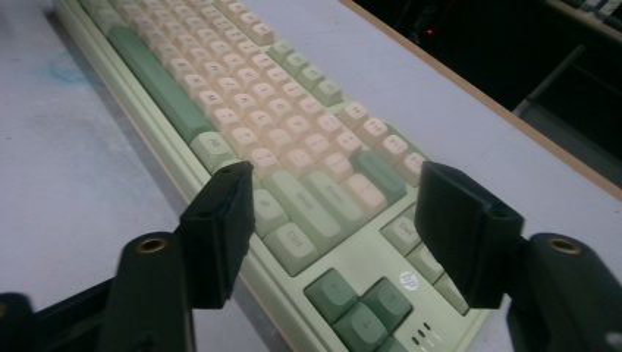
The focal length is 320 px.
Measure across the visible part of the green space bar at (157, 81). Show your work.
Actual size ≈ 1.7 cm
Edges: (147, 89), (168, 73)
Size in the image = sqrt((168 - 147)^2 + (89 - 73)^2) = 26 px
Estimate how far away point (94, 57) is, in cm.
21.6
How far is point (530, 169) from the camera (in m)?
0.33
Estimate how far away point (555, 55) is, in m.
1.31
